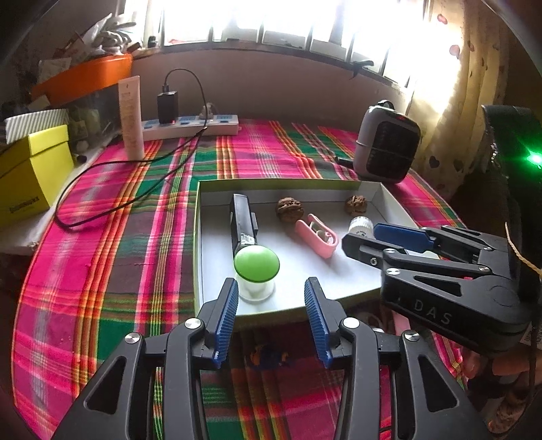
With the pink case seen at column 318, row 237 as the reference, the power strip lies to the left in the picture.
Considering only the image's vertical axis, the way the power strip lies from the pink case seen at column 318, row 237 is up.
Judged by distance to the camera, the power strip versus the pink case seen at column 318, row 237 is farther.
